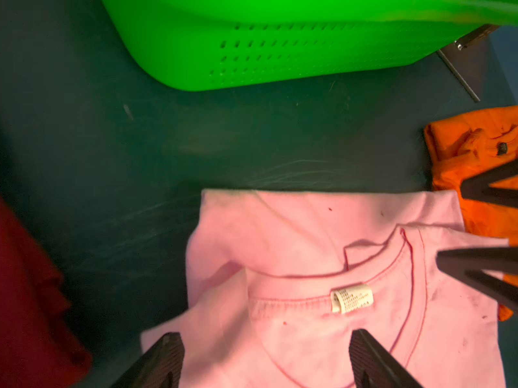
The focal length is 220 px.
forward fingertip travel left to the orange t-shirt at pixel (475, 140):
19 centimetres.
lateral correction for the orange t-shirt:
24 centimetres right.
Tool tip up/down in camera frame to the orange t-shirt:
Up.
